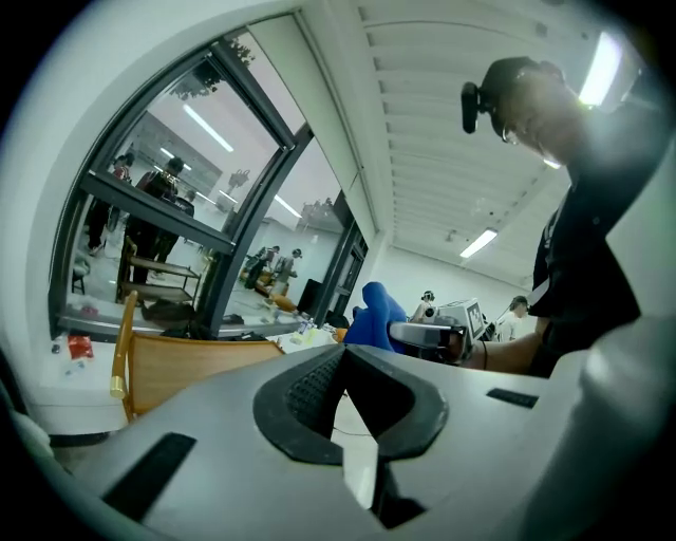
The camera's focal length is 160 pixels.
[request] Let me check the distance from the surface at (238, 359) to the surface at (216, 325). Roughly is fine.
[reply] 49 cm
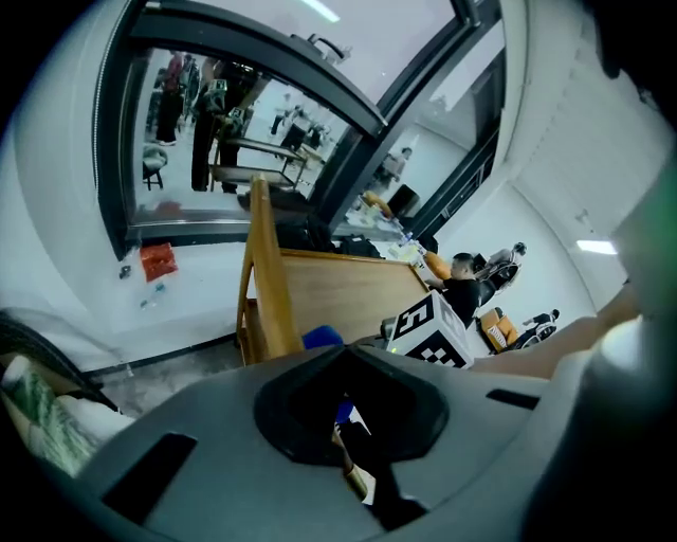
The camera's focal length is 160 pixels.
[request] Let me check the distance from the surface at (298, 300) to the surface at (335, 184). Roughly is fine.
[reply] 67 cm
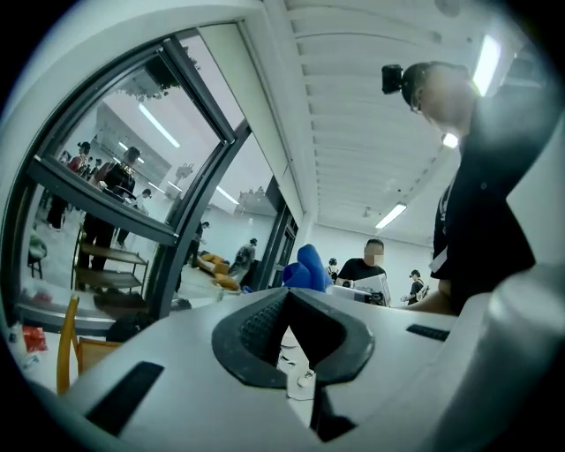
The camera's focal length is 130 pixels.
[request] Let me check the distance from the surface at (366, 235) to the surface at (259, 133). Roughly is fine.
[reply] 401 cm
